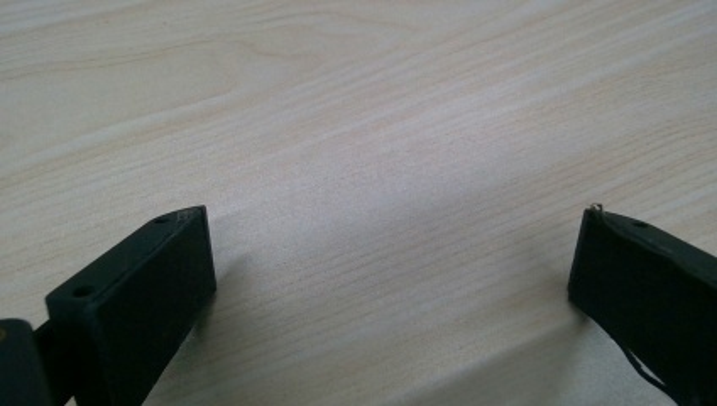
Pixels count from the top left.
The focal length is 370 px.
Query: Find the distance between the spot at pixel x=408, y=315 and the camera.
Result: about 0.094 metres
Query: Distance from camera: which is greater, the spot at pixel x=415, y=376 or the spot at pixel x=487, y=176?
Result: the spot at pixel x=487, y=176
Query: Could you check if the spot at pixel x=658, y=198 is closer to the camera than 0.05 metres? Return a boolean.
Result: false
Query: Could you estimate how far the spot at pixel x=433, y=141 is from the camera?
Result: about 0.118 metres
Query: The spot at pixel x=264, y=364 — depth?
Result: about 0.089 metres
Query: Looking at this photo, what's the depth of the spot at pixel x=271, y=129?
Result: about 0.121 metres
